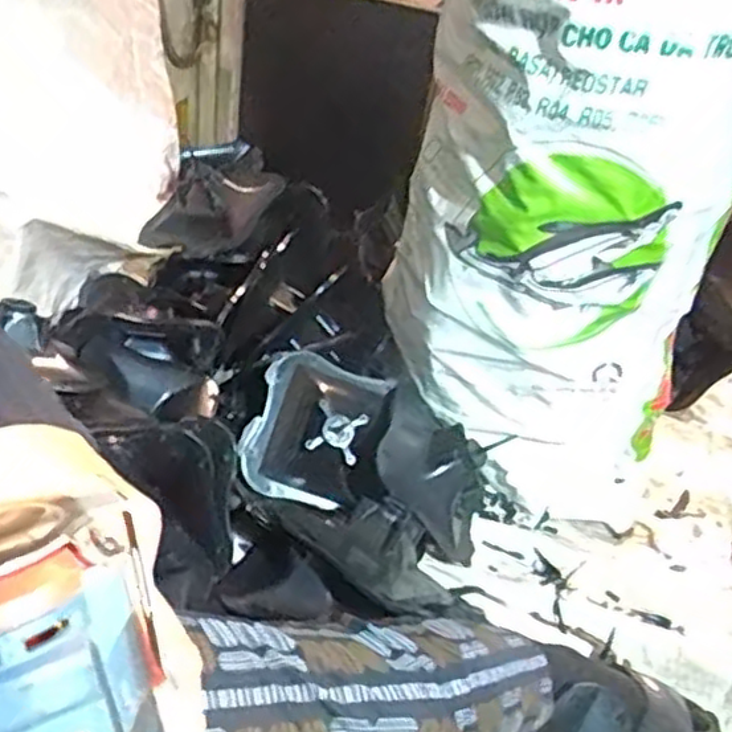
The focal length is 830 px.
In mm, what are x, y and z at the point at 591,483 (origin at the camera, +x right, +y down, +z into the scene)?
(300, 159, 1129)

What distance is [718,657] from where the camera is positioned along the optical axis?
95.2cm

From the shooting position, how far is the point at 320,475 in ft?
3.263

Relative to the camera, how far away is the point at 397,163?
1522 mm

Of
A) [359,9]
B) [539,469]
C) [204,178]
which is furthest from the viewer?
[359,9]

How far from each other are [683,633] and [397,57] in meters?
0.990

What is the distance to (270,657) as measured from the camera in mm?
452

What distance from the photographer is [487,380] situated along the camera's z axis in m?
1.049

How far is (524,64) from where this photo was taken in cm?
85.5

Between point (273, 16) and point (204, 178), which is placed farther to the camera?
point (273, 16)

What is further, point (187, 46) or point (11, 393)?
point (187, 46)

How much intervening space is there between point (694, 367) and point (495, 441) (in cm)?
45.4

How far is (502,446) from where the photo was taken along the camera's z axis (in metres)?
1.075

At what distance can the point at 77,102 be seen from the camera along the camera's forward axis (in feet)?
4.257

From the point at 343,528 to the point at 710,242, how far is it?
0.526m

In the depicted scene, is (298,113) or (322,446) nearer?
(322,446)

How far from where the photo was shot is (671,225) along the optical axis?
2.984 feet

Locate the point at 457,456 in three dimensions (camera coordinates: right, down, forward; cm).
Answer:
(10.9, 10.9, 100.8)

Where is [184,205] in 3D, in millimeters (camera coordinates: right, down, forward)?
(-271, -238, 1247)

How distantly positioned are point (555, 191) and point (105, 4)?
0.728 metres

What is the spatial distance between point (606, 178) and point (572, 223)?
0.182ft

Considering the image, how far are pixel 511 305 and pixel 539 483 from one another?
27.0 centimetres

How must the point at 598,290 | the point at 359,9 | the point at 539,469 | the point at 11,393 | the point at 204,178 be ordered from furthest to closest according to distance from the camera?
the point at 359,9
the point at 204,178
the point at 539,469
the point at 598,290
the point at 11,393
